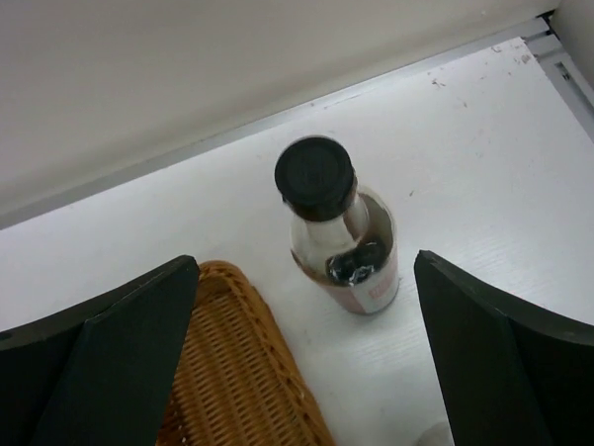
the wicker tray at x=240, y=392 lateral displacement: left: 67 millimeters
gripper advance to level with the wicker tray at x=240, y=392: 22 millimeters
